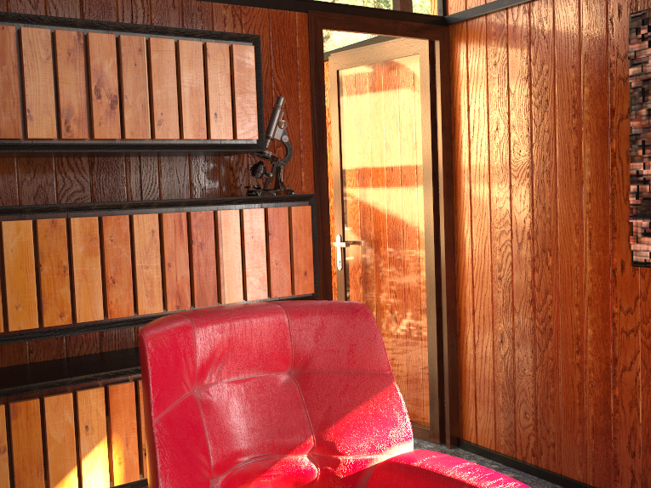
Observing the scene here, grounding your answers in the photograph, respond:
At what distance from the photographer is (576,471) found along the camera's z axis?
2976mm

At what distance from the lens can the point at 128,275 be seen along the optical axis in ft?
7.54

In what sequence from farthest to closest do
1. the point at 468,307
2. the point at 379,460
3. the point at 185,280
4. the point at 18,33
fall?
the point at 468,307 > the point at 185,280 > the point at 18,33 > the point at 379,460

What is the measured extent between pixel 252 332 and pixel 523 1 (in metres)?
1.99

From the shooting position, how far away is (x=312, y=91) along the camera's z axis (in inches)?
118

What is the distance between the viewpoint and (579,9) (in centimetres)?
281

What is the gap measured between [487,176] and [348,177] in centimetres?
84

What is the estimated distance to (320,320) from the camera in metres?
1.74

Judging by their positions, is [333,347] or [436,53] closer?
[333,347]

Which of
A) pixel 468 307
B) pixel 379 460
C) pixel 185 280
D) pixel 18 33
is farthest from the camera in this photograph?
pixel 468 307

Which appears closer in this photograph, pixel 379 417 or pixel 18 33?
pixel 379 417

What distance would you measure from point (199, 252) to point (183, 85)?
530mm

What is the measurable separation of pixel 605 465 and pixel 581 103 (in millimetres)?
1369

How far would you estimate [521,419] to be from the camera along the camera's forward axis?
10.5 feet

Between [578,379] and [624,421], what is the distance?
0.76 ft

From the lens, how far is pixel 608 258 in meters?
2.78

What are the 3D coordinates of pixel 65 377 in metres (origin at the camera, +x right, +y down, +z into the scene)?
(-0.77, 0.40, 2.24)

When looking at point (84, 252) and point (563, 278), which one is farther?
point (563, 278)

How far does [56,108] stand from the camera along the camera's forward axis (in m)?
2.19

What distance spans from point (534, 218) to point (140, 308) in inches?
63.9

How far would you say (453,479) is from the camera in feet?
4.80

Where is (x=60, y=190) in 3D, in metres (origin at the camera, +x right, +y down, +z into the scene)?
(-0.87, -0.18, 2.48)

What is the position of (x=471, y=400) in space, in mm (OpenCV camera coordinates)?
(665, 709, 3437)
